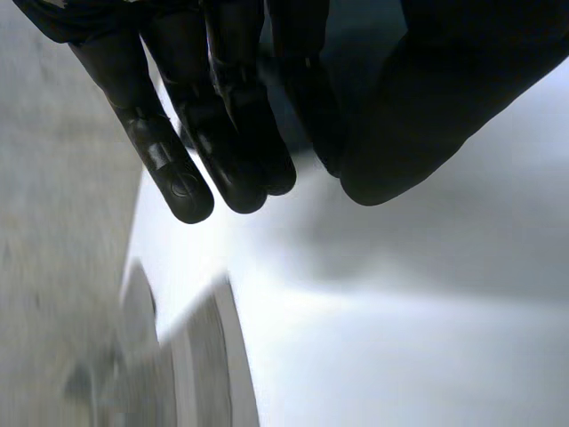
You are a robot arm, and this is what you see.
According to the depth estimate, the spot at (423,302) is 13cm from the camera.
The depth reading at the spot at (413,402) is 12cm.
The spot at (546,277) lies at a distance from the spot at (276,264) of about 14cm.
